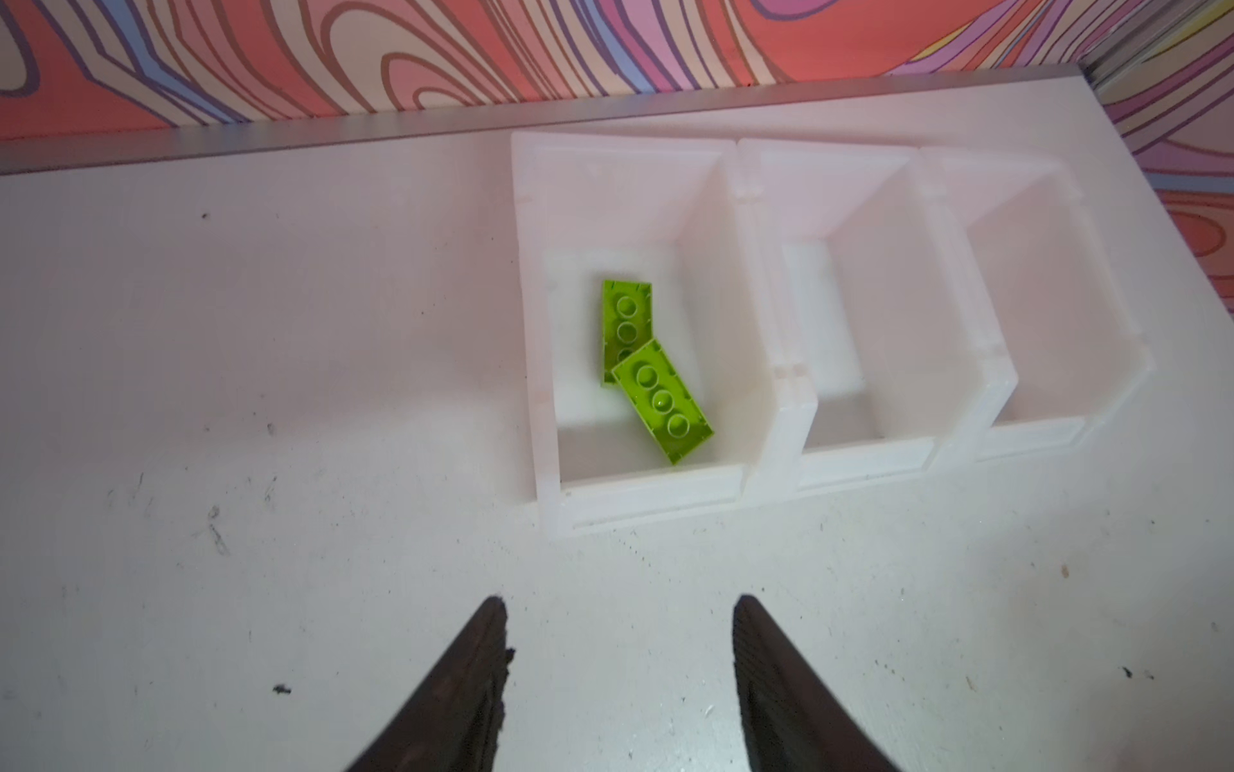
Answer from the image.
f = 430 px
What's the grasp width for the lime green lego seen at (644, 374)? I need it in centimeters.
3.1 centimeters

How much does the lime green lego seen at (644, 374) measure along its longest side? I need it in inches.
2.5 inches

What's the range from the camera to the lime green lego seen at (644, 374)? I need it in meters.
0.252 meters

